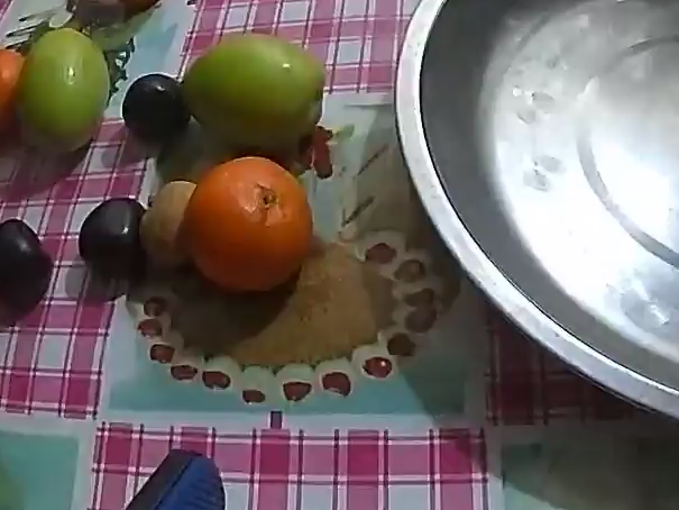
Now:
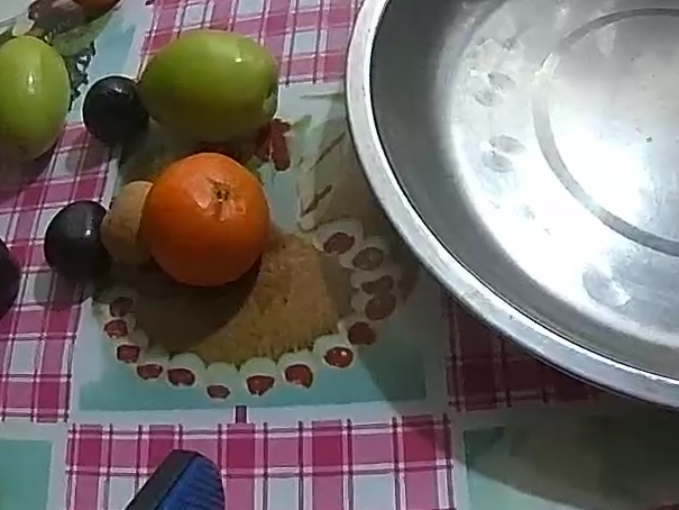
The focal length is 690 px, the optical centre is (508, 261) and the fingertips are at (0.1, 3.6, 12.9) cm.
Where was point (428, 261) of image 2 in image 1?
[472, 272]
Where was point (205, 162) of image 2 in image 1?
[251, 166]
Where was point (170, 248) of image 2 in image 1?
[209, 251]
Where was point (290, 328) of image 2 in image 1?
[329, 336]
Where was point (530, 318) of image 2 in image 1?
[570, 334]
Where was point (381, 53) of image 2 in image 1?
[429, 66]
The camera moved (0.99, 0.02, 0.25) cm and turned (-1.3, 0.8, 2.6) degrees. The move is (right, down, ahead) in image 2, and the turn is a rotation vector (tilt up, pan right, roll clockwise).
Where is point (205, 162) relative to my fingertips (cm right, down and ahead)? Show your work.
Same point in image 1: (251, 166)
Lens distortion: too large to triangulate
Estimated depth ≈ 18.8 cm
Right of the camera ≈ -8.9 cm
Down from the camera ≈ -2.9 cm
From the fingertips = (right, down, depth) − fingertips = (-8.9, -2.9, 18.8) − (0.1, 3.6, 12.9) = (-9.0, -6.5, 5.9) cm
Is that point where the fingertips would close? no
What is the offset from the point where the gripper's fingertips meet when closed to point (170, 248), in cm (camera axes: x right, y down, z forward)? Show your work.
Same point in image 1: (209, 251)
Lens distortion: too large to triangulate
Estimated depth ≈ 18.0 cm
Right of the camera ≈ -9.7 cm
Down from the camera ≈ -0.3 cm
From the fingertips = (right, down, depth) − fingertips = (-9.7, -0.3, 18.0) − (0.1, 3.6, 12.9) = (-9.8, -3.9, 5.1) cm
Is that point where the fingertips would close? no
